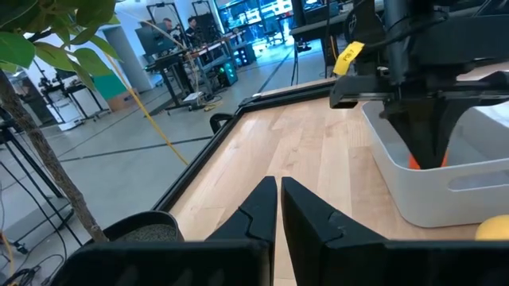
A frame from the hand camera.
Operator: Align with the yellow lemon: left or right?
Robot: Right
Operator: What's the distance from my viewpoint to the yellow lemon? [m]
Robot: 0.205 metres
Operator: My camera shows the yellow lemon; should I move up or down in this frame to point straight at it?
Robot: Down
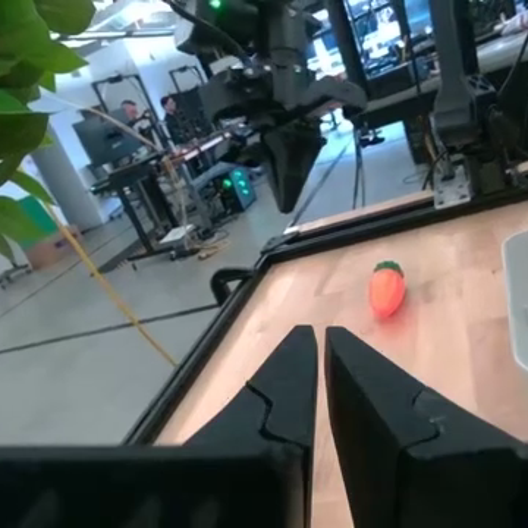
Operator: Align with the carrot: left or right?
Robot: Right
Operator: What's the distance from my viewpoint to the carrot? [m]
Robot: 0.510 metres
